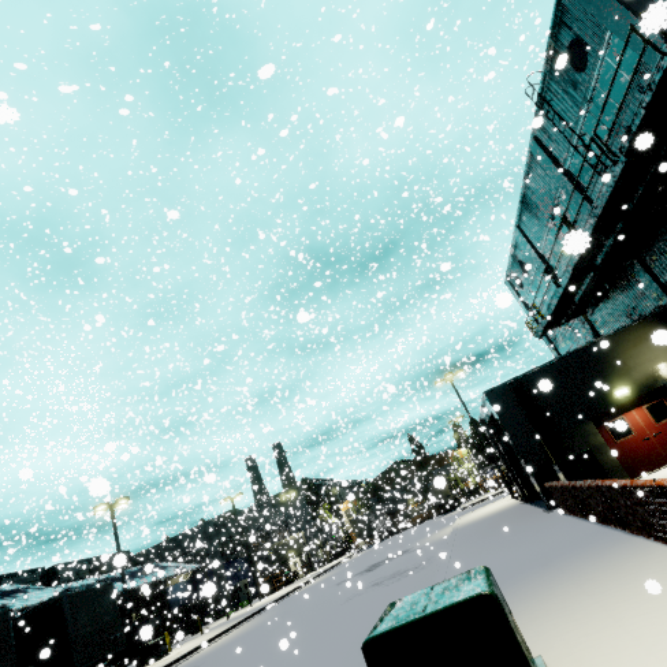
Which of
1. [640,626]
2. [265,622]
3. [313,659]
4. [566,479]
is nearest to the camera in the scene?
[640,626]

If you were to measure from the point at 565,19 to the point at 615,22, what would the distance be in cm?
287

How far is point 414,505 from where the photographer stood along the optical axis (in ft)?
241

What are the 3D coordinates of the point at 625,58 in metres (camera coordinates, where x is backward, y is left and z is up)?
(-14.19, -9.40, 8.86)

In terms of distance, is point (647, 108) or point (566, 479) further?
point (566, 479)

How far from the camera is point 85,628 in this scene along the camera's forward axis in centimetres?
1700

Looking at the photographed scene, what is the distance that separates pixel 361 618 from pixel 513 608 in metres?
7.89

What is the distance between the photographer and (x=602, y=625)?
198 inches

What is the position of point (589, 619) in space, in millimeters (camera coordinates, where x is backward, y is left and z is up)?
(-5333, -3117, -3482)

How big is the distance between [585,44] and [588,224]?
655cm

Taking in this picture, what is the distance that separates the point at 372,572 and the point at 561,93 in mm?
26105

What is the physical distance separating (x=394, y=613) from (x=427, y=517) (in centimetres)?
7478

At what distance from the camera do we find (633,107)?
48.2ft

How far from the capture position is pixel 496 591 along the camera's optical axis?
4108mm

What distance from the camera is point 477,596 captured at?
12.6 feet

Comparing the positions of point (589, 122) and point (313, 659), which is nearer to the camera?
point (313, 659)

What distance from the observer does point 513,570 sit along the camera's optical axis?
9573 mm

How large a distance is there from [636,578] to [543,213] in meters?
22.4

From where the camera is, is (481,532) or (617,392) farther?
(481,532)

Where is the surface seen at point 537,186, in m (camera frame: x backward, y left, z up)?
(-23.61, -10.98, 7.89)

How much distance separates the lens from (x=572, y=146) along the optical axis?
19.0m

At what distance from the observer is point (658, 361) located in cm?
1695

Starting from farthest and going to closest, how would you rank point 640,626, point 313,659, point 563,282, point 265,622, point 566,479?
1. point 265,622
2. point 563,282
3. point 566,479
4. point 313,659
5. point 640,626
